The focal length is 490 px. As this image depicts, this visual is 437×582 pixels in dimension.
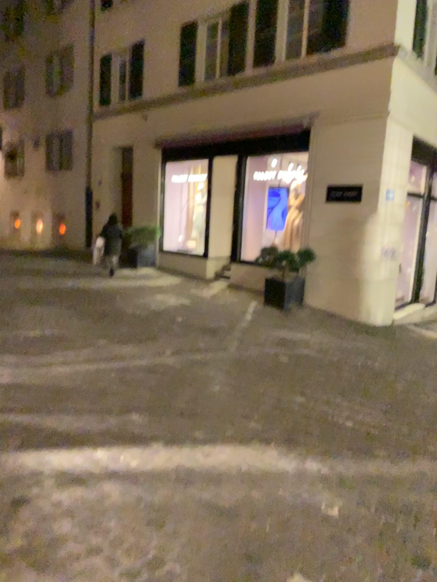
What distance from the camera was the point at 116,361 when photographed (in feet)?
15.9

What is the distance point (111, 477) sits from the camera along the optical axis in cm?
261

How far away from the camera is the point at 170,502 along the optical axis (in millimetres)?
2408

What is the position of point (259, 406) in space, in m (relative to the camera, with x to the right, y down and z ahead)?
(0.35, 1.04, 4.11)

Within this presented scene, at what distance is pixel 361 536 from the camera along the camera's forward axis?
2.31 meters

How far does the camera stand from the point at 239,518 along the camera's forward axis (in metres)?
2.33

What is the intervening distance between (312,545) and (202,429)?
137cm

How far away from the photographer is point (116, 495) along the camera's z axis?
2424 mm

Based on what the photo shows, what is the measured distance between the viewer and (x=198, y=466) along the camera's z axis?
112 inches

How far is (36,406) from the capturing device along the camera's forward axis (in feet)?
11.5

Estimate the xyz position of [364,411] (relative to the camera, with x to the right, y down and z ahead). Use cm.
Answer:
(132, 114, 436)

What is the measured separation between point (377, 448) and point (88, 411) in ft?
6.92

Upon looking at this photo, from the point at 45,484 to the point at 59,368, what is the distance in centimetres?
209

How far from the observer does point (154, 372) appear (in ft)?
15.2

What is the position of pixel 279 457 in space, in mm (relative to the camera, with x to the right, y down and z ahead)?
(401, 1111, 3121)

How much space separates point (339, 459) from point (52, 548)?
1926 mm
